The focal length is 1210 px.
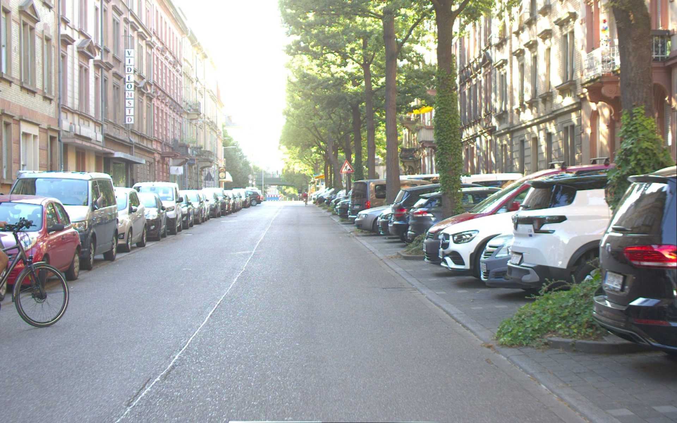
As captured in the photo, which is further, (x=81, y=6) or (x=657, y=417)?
(x=81, y=6)

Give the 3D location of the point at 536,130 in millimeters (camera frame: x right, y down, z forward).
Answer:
(8980, -3432, 54285)

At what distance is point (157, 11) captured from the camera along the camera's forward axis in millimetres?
79337

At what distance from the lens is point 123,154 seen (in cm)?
5997

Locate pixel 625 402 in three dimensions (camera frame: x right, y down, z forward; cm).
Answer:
(207, 139, 863)

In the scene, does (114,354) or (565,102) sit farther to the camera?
(565,102)

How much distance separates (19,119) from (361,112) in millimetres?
32624

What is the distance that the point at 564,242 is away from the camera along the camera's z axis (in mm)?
13503

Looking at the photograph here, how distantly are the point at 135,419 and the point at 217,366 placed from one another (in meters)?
2.47

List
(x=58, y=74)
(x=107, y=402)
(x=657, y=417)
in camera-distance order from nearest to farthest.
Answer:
(x=657, y=417), (x=107, y=402), (x=58, y=74)

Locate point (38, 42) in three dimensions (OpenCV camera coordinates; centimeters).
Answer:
(-1070, -589, 4335)

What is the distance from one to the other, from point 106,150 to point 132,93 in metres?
9.86

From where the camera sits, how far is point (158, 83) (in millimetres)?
78997

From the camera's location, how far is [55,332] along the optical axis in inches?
528

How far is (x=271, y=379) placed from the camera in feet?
32.2

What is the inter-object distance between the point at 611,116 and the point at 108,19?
93.4 feet

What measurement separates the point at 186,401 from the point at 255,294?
9.25 metres

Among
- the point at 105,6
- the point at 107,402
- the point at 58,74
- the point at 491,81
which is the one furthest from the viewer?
the point at 491,81

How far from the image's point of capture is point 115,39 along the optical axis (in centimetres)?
6177

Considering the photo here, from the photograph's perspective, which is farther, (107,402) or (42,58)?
(42,58)

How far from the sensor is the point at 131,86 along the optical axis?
219 ft

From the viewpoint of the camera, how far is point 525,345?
11.4 m

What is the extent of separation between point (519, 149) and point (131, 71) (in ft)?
73.8
